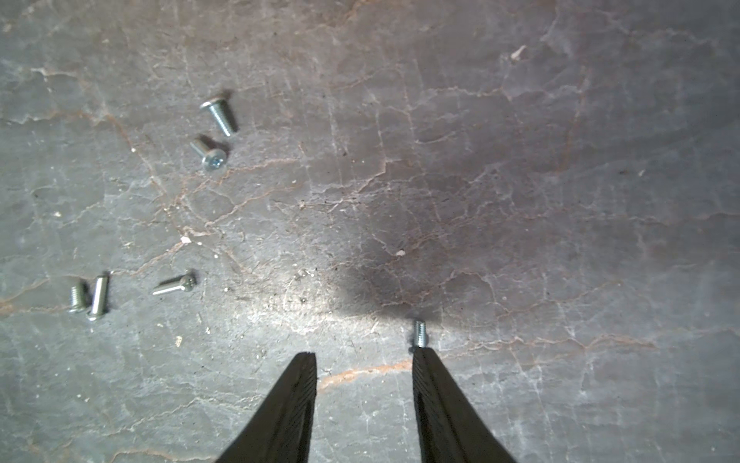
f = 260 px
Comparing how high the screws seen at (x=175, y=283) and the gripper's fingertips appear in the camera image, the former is higher.
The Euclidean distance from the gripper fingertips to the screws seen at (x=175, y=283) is 10.8 cm.
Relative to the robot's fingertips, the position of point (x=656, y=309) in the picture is higher.
